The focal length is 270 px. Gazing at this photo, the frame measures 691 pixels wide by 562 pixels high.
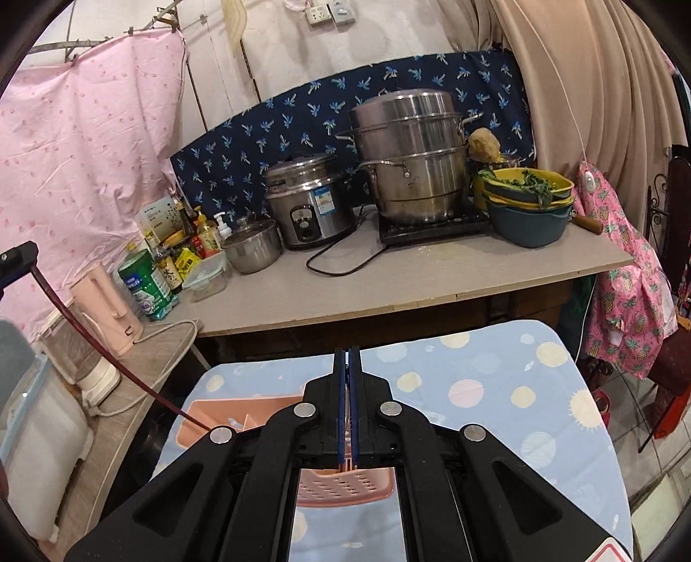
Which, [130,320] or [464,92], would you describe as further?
[464,92]

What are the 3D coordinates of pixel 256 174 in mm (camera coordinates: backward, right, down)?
(-953, -363, -464)

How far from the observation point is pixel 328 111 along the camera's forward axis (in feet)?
2.571

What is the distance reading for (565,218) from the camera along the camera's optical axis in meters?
0.438

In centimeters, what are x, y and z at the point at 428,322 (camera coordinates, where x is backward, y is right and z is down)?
(-60.5, 18.9, 7.5)

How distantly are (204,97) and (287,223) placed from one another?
0.816 metres

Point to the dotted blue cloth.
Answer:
[475, 389]

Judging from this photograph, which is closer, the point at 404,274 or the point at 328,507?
the point at 328,507

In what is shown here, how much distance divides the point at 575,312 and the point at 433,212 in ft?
1.760

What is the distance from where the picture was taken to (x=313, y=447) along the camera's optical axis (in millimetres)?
63

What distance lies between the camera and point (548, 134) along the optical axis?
0.589m

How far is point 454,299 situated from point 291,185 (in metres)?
0.520

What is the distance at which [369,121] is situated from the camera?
524 mm

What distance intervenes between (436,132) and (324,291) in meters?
0.436

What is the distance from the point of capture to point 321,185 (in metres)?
0.696

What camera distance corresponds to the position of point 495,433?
0.828 ft

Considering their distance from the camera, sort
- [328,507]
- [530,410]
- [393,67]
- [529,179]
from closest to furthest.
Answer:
[328,507]
[530,410]
[529,179]
[393,67]

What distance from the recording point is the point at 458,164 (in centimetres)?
55.0
